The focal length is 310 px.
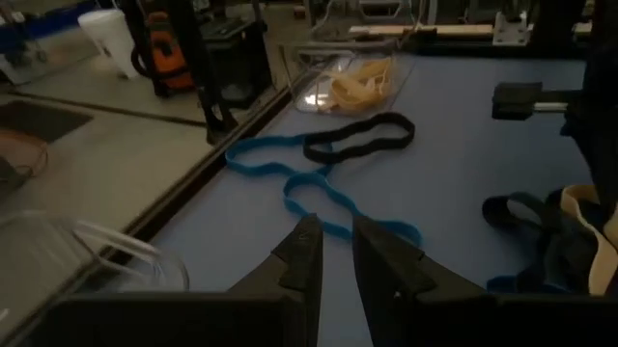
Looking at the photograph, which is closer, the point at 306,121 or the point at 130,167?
the point at 306,121

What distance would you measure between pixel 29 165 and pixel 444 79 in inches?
109.27

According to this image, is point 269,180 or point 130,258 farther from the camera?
point 269,180

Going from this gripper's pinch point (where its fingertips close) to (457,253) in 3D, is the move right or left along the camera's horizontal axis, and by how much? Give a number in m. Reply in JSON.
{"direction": "right", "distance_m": 0.110}

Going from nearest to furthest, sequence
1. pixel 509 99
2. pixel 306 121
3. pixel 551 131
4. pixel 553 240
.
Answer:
pixel 553 240
pixel 509 99
pixel 551 131
pixel 306 121

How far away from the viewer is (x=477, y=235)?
0.266 metres

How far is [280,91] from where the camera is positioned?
19.97 inches

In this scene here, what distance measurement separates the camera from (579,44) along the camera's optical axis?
478mm

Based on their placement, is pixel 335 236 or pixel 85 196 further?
pixel 85 196

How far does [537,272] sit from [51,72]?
5213 millimetres

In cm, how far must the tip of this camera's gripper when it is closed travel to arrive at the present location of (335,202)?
21.1

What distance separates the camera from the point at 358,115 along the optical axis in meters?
0.444

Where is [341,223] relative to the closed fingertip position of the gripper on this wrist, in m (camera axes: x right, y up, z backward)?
(0.018, -0.025, -0.188)

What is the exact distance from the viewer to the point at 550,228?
0.228m

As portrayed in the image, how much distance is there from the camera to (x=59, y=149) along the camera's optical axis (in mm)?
2305

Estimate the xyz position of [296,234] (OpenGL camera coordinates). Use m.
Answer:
(-0.004, -0.016, -0.087)

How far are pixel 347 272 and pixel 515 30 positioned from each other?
54.6 cm

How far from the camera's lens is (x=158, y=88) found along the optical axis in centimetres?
280.3

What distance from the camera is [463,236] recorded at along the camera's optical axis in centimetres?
26.8

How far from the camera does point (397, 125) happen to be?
1.355 ft

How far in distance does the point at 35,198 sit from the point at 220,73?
4.654 ft

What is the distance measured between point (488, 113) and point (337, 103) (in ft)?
0.655

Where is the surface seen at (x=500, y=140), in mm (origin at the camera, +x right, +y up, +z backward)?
(219, 42, -360)

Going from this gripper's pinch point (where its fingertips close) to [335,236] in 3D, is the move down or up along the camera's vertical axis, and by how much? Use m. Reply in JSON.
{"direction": "down", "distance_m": 0.036}

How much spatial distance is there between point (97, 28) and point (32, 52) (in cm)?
201.4

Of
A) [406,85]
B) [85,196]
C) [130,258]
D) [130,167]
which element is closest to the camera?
[130,258]

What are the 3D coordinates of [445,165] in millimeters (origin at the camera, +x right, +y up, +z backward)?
(146, 12, -340)
